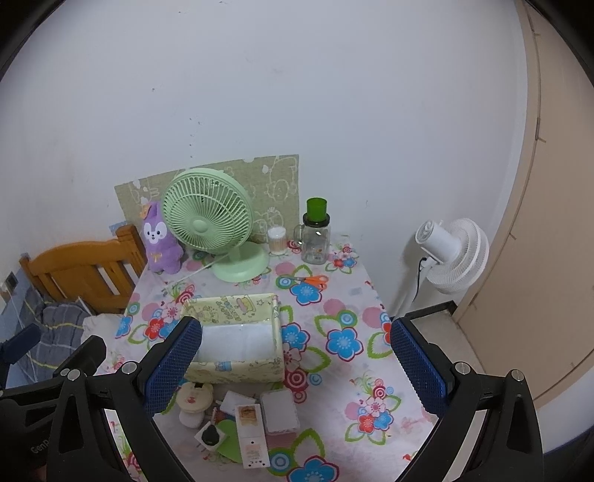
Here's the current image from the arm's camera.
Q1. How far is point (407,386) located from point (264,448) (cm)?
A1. I'd say 29 cm.

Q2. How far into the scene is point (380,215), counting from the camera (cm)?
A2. 77 cm, roughly.

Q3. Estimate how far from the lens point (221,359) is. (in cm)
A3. I'd estimate 43 cm.

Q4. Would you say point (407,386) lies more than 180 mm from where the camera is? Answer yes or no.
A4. yes

